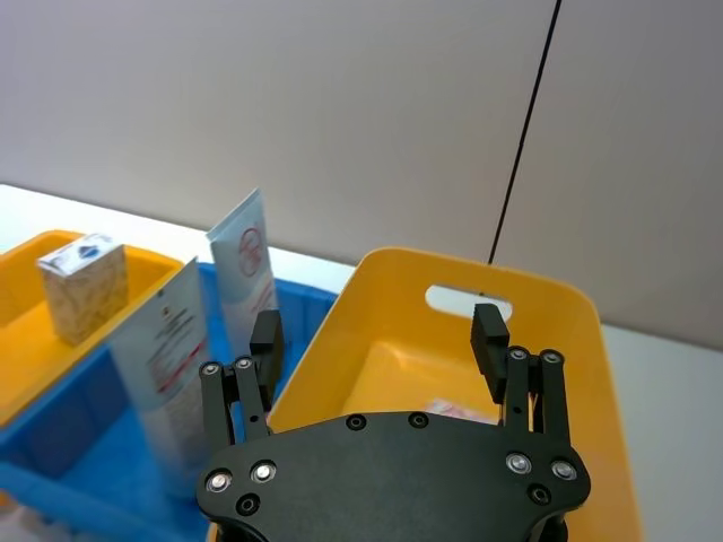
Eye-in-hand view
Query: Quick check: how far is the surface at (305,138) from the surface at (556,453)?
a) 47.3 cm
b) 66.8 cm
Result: a
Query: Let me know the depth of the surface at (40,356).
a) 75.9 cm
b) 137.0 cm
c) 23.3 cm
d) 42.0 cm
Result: d
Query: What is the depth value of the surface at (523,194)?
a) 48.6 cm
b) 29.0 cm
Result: a
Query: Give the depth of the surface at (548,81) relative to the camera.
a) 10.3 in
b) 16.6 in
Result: b
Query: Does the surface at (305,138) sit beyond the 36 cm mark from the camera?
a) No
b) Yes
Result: b
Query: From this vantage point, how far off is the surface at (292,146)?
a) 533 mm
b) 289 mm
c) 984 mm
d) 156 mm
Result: a
